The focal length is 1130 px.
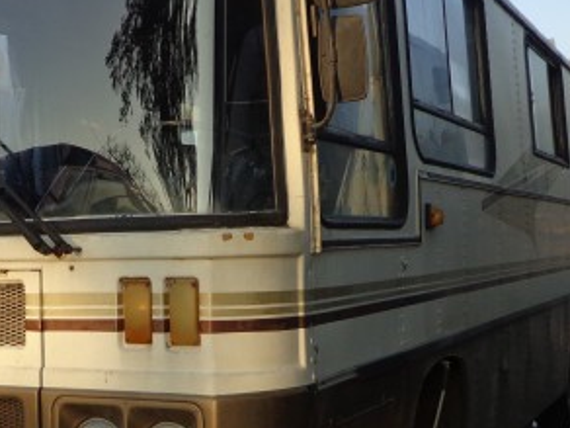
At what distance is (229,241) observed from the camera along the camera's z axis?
3.35 metres

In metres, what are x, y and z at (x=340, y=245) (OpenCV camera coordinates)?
(0.18, 0.10, 3.80)

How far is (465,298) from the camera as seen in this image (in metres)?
5.34

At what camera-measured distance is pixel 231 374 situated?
335 cm

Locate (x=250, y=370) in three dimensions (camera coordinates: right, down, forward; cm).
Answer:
(-10, 47, 338)

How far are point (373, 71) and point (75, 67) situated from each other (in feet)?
3.84

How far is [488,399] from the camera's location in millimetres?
5829

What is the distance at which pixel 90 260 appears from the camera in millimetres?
3480

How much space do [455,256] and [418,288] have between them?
2.03ft

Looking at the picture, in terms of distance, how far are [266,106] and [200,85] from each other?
219 millimetres

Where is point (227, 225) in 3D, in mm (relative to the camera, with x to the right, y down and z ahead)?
(-175, 36, 3420)

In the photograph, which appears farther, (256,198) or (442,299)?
(442,299)

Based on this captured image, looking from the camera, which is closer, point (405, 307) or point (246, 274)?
point (246, 274)

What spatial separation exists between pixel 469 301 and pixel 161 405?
7.85 ft

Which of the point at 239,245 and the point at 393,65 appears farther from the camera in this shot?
the point at 393,65

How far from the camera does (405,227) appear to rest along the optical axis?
4480 millimetres

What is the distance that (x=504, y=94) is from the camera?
6545 millimetres

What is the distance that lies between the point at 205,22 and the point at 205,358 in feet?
3.48

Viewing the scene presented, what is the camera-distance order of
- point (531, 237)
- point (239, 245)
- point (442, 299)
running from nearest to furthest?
point (239, 245), point (442, 299), point (531, 237)

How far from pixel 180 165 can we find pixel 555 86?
5.60 metres

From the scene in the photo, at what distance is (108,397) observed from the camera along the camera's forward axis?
3.42m

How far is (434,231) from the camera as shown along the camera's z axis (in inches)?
191

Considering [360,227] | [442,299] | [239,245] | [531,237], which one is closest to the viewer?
[239,245]
